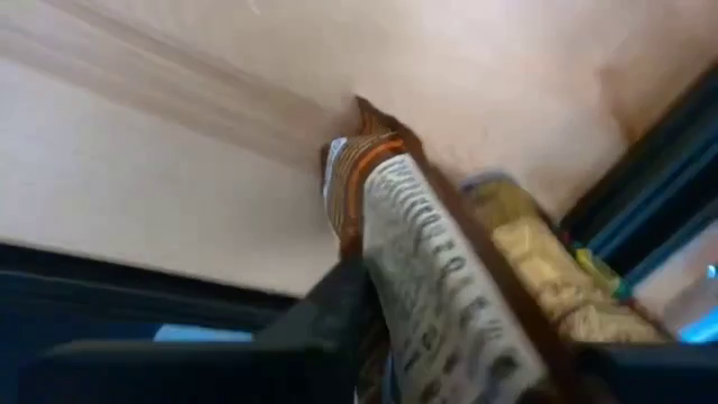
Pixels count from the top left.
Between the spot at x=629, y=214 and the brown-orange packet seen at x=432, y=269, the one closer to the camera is the brown-orange packet seen at x=432, y=269.
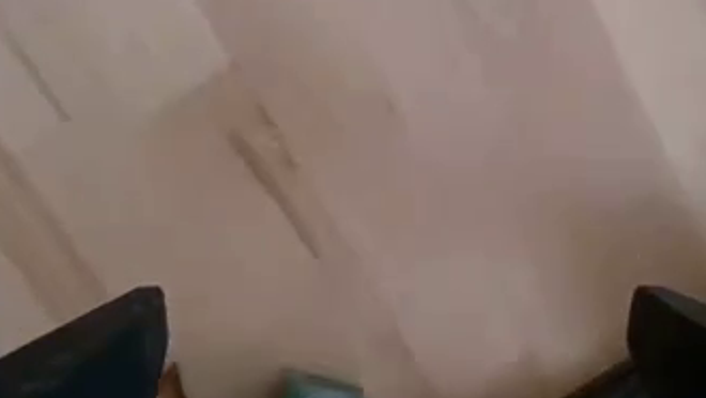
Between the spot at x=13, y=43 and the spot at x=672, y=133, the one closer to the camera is the spot at x=13, y=43.
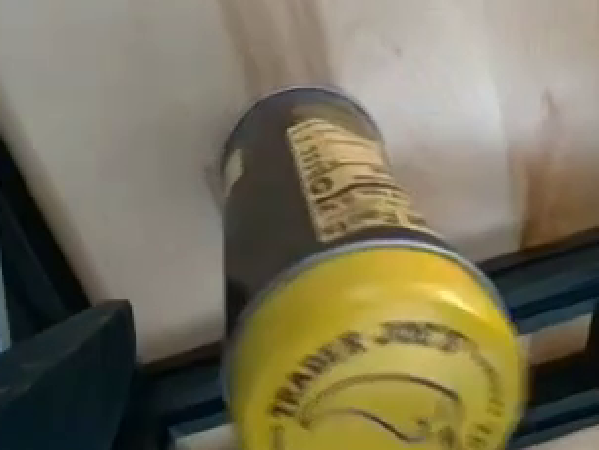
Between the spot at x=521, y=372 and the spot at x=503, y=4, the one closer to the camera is the spot at x=521, y=372.
